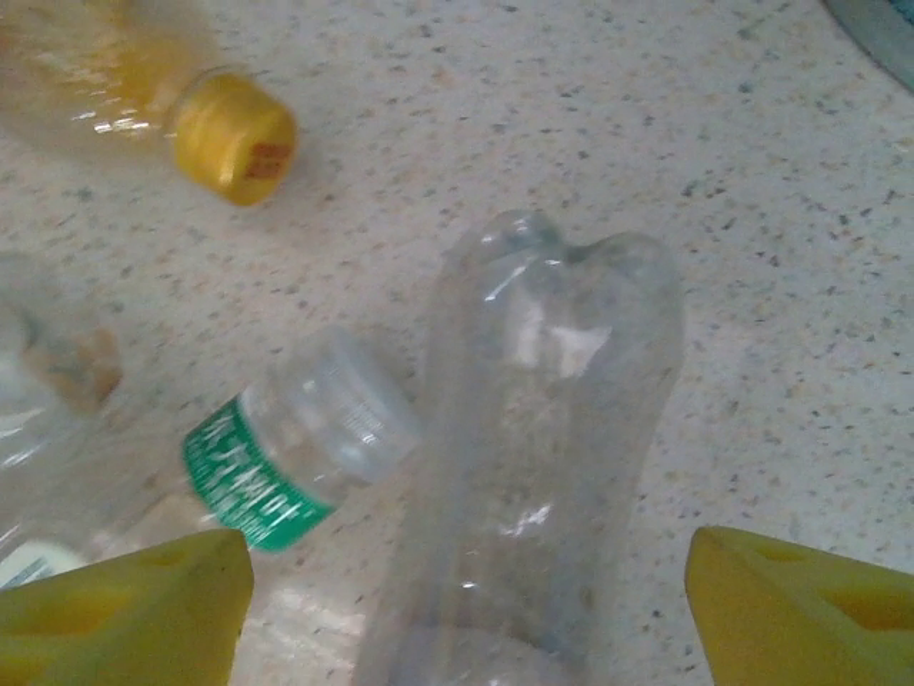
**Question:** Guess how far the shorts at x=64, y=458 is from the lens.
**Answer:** This photo doesn't show any shorts.

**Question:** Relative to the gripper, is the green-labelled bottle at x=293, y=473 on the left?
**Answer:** yep

